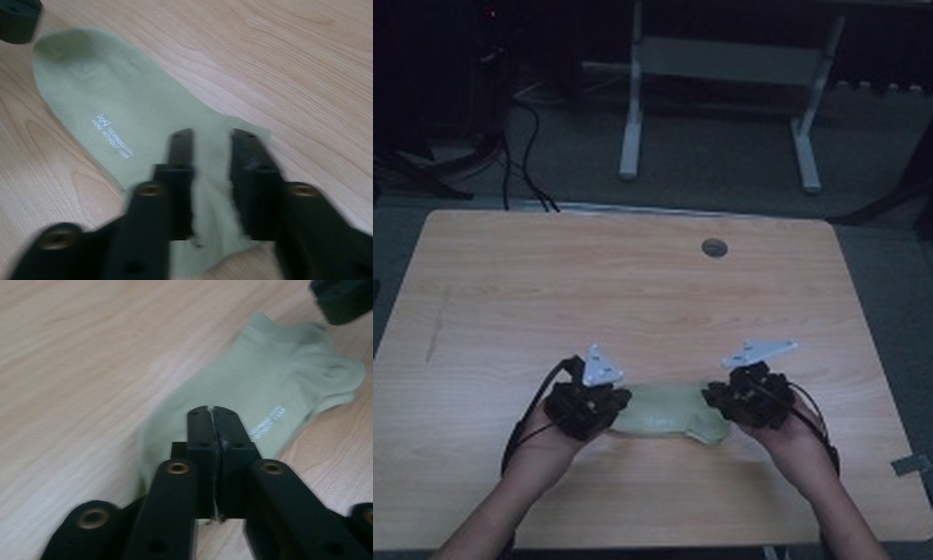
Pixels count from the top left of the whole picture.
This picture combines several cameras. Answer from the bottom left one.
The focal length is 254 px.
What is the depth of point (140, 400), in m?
0.185
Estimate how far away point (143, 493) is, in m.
0.153
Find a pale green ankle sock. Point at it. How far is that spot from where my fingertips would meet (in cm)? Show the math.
Where the fingertips would meet: pixel (208, 437), depth ≈ 11.4 cm
Pale green ankle sock: pixel (266, 391), depth ≈ 18.6 cm
Forward = object depth - fingertip depth = 18.6 - 11.4 = 7.2 cm
Right of the fingertips ≈ 4.9 cm
Down from the fingertips ≈ -2.9 cm
Distance = √(forward² + right² + down²) = √(7.2² + 4.9² + (-2.9)²) = 9.2 cm
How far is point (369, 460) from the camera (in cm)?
17.1
